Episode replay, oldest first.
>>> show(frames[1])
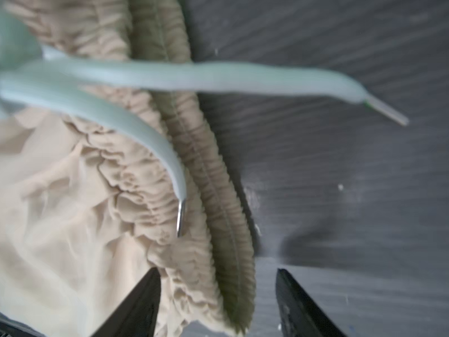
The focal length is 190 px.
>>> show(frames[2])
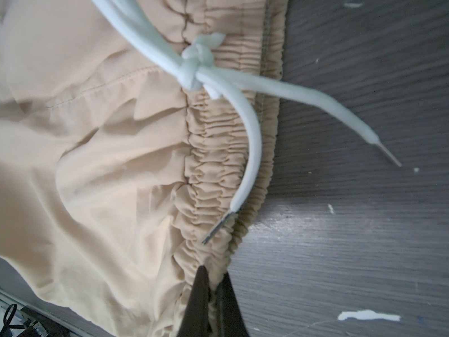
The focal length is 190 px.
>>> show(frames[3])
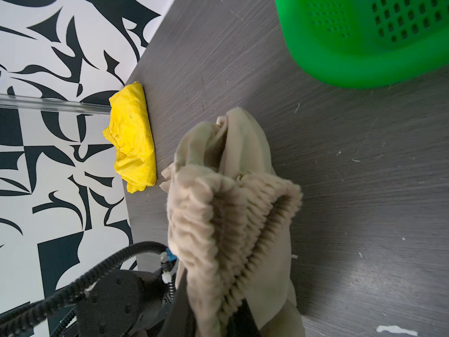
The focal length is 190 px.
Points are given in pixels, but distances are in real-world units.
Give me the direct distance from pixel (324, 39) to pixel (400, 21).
9.0cm

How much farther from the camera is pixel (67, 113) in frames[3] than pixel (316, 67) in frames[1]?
69.1cm

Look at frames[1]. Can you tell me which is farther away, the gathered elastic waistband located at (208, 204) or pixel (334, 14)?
the gathered elastic waistband located at (208, 204)

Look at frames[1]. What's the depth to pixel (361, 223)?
8.2cm

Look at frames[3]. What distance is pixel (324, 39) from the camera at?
14.8cm

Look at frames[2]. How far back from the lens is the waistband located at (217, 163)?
10.4cm

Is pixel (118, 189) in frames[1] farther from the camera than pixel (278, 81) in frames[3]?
no

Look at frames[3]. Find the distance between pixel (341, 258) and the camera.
22.7cm

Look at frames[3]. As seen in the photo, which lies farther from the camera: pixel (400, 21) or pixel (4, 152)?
pixel (4, 152)

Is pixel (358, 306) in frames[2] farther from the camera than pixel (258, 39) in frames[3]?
no

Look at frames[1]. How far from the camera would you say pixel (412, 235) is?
7.8cm

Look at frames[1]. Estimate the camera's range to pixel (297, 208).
8.8cm

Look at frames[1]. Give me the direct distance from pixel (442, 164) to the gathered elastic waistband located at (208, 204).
8.7cm

